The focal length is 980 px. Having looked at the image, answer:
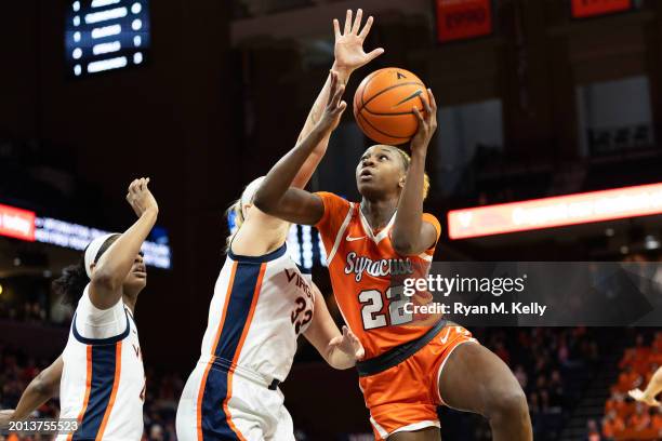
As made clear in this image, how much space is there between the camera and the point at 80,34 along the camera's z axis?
38.7 ft

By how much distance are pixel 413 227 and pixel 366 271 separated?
1.47 feet

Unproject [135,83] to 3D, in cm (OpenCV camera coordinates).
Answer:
(-431, -302, 2167)

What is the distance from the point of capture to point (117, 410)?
4262mm

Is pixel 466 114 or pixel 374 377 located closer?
pixel 374 377

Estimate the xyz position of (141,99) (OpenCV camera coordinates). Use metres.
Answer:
(-4.18, -2.65, 21.61)

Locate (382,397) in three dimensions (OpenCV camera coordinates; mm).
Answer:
(239, 823, 4570)

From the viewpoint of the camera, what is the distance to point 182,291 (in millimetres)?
21641

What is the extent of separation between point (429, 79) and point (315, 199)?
1791cm

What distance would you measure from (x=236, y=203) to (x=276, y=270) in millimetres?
561

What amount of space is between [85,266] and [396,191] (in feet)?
4.88

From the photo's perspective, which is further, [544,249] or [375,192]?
[544,249]

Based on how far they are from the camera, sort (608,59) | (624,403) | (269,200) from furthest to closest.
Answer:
(608,59)
(624,403)
(269,200)

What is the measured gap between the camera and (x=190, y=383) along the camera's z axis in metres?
4.12

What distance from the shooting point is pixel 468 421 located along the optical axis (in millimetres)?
16547

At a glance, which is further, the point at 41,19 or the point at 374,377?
the point at 41,19

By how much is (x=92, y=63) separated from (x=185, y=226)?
9777 millimetres

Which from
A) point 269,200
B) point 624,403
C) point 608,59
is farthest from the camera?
point 608,59

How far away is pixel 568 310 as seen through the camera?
19.5 ft

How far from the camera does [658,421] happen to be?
14.4 m

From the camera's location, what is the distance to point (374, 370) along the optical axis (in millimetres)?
4578

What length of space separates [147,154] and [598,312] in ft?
54.8

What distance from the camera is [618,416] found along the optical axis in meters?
15.4
